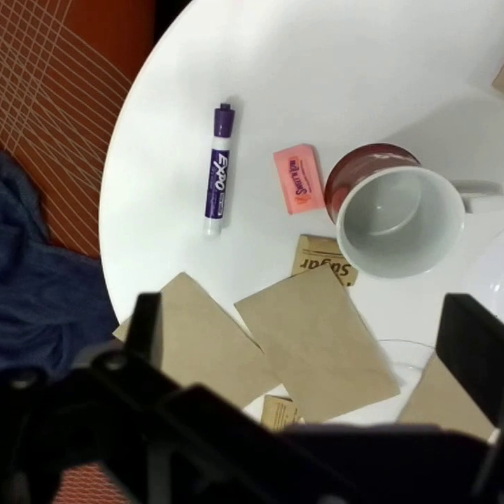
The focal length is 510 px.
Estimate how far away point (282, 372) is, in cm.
54.8
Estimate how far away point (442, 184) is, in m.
0.36
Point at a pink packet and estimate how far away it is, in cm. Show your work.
Location: (298, 178)
Endpoints: (293, 147), (305, 212)
Apparent span = sqrt((305 - 293)**2 + (212 - 147)**2) = 66 px
True span ~ 6.1 cm
Depth = focal length * true span / apparent span = 510 * 6.1 / 66 = 47.1 cm
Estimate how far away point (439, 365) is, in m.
0.52
